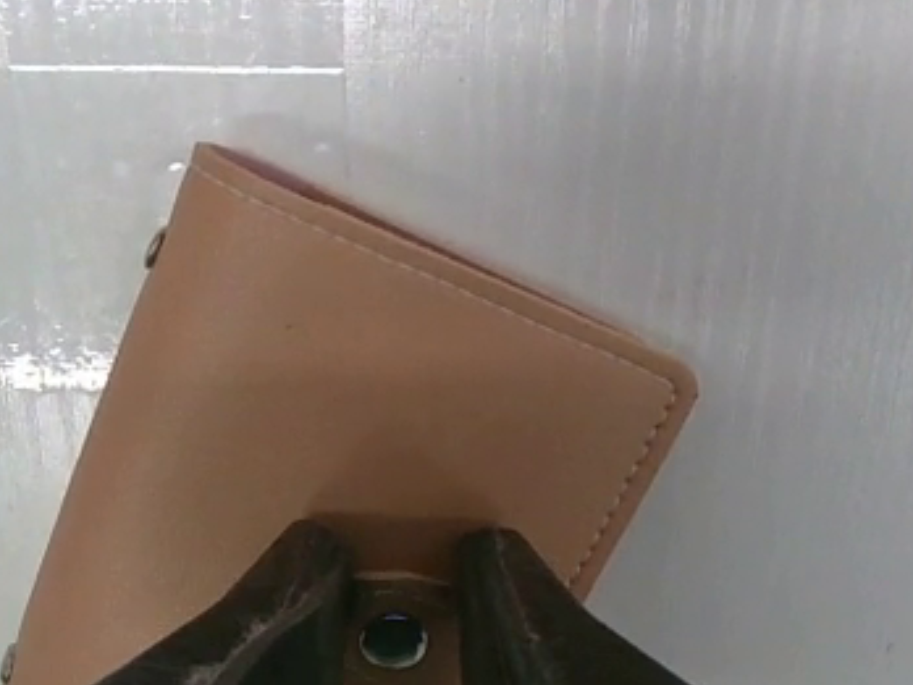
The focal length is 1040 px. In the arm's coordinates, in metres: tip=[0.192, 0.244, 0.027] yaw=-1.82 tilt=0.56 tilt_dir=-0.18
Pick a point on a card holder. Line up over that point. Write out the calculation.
Card holder: pixel (318, 366)
Going straight down, the gripper lands at: (408, 560)
Error right in the picture ≈ -0.012 m
Error up in the picture ≈ 0.028 m
Picture right, in the arm's axes = (cos(yaw), sin(yaw)) = (cos(-1.82), sin(-1.82)) = (-0.247, -0.969)
Picture up, in the arm's axes = (-sin(yaw), cos(yaw)) = (0.969, -0.247)
Move = error right * picture right + error up * picture up = -0.012 * (-0.247, -0.969) + 0.028 * (0.969, -0.247) = (0.030, 0.005) m
Target = tip + move = (0.192, 0.244) + (0.030, 0.005) = (0.222, 0.249) m
Length of the move = sqrt(0.030^2 + 0.005^2) = 0.030 m
Lined up before moving (within 0.02 m)? 0.030 >= 0.02, so no
